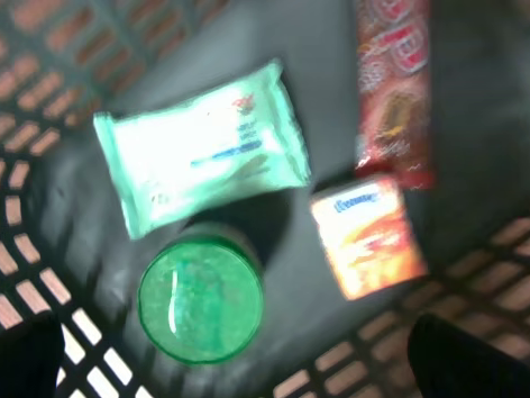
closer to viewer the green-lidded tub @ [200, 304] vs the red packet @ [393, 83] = the green-lidded tub
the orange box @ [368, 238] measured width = 6 cm
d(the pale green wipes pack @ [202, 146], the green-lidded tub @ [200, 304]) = 10 cm
